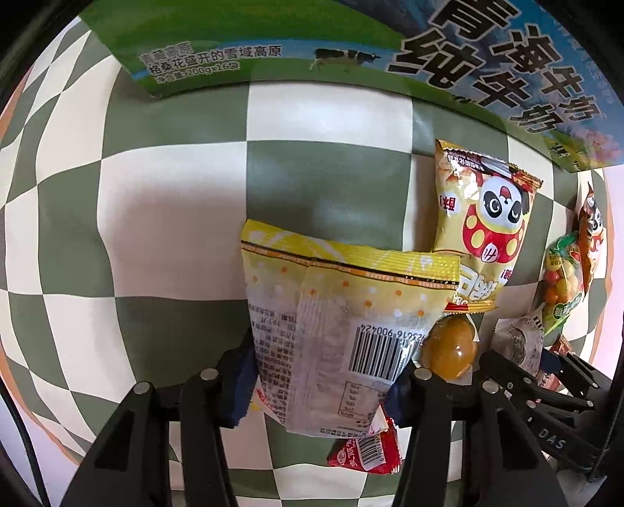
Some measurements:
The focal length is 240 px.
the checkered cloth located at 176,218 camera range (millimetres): 114
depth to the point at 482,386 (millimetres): 67
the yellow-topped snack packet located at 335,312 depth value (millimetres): 82
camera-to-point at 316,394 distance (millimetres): 92
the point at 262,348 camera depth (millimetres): 94
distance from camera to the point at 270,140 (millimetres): 114
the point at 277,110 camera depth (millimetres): 109
